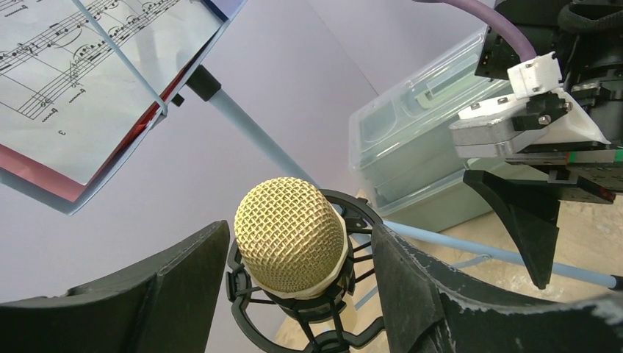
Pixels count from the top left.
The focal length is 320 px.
Determine the additional camera distance of pixel (127, 19) over pixel (533, 56). Report lengths in metres. Answer: 0.028 m
Say the depth of pixel (457, 235). Report lengths in metres. Answer: 0.541 m
Roughly how much farther back than pixel (170, 313) is pixel (239, 152), in metres? Answer: 0.564 m
Has pixel (125, 126) got more than 0.09 m of space between it and the camera? Yes or no? Answer: yes
So how far away from us is pixel (62, 200) in this picture, in metres? Answer: 0.154 m
